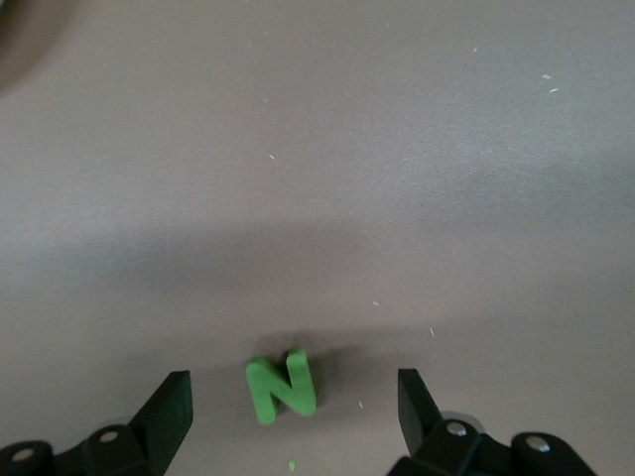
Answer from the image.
Measure how far the spot at (308, 93) and the spot at (327, 270) are from each other. (Unit: inches) No need to be exact.
3 inches

how far is it the spot at (425, 101) to the spot at (317, 138)
(Unit: inches) No need to be exact.
2 inches

How far back from the lens is the spot at (425, 101)? (Unit: inches) No need to be exact.
7 inches

What is the Euclidean distance between the spot at (34, 134) and the spot at (384, 93)? (Unit: inches) No need to be exact.
7 inches

Tell me how far into the scene the spot at (308, 93) sits, measured from the camera. (Unit: inches) No need to be exact.
7 inches

how far away is the spot at (305, 21) from the camera in this shot
(Unit: inches) No need to be exact.
7 inches

Could you estimate how far the spot at (34, 134) is from the camera? (Unit: inches) No need to be exact.
7 inches

